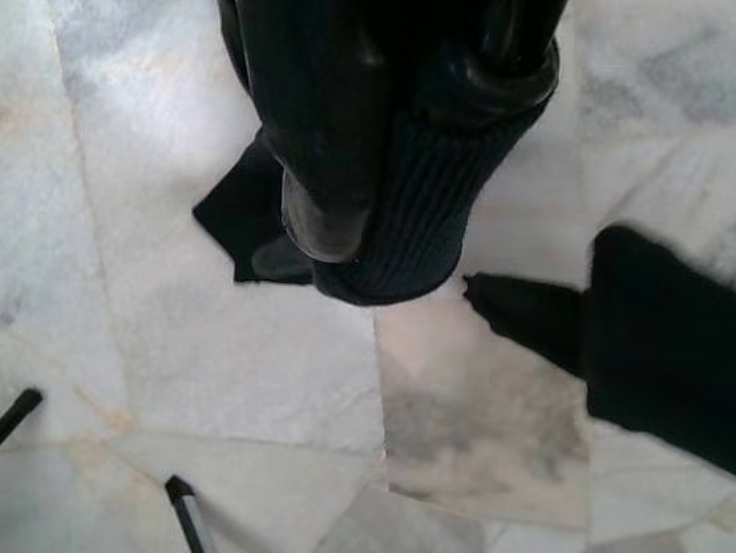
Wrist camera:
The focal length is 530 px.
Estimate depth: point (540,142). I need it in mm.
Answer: Roughly 661 millimetres.
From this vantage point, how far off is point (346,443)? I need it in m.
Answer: I'd say 0.709 metres.
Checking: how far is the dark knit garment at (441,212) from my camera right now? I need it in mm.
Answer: The depth is 71 millimetres.
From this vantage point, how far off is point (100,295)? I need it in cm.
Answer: Approximately 62.5 centimetres.
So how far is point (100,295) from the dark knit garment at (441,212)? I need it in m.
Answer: I'd say 0.644 metres.
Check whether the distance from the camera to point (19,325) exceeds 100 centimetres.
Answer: No.
